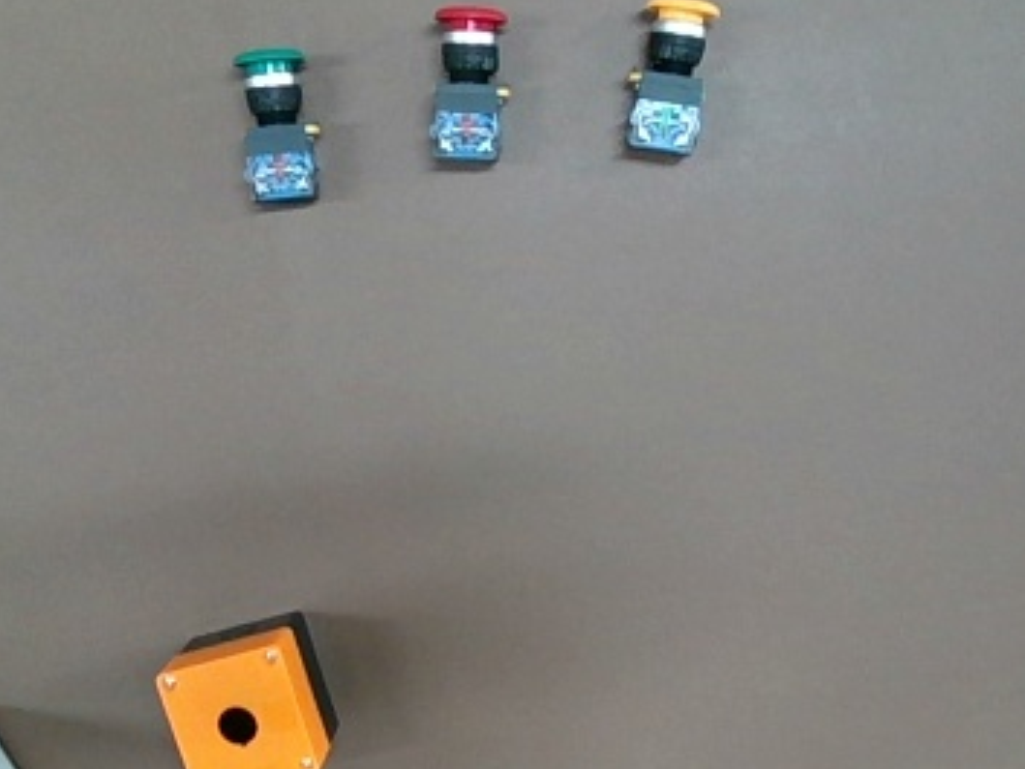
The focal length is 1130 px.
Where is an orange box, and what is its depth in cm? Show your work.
Location: (245, 695)
Opposite edges: (173, 731), (324, 688)
Span in the image = √((324 − 173)² + (731 − 688)²) = 157 px
True span ≈ 8.4 cm
Distance = focal length × true span / span in the image = 1130 × 8.4 / 157 = 60.5 cm
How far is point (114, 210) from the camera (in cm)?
62.5
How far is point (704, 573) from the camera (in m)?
0.652
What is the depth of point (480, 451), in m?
0.644
